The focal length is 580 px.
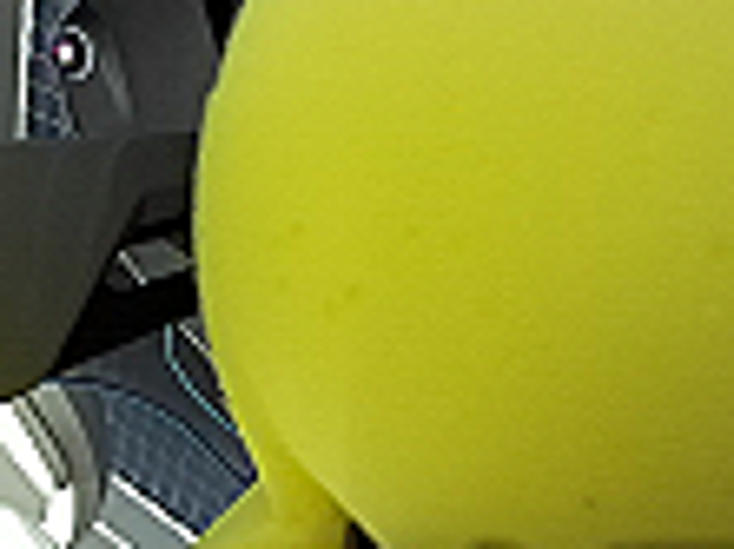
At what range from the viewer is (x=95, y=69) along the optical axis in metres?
0.579

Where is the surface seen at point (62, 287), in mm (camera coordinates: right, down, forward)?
(-97, 4, 176)

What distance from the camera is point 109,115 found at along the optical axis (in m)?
0.590

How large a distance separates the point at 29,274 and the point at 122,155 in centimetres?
5.8

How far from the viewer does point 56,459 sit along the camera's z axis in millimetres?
614

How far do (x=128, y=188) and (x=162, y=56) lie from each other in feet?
1.335

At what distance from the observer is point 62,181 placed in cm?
18.0

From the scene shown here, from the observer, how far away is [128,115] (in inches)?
22.83

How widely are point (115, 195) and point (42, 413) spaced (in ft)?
1.687

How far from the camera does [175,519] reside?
1.114 meters

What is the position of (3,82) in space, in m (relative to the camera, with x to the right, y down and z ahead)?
(-0.669, -0.355, 1.003)

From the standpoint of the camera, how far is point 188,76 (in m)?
0.539

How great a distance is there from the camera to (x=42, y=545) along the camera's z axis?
70.9 centimetres

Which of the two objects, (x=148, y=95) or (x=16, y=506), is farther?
(x=16, y=506)

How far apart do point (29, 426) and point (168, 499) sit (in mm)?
575
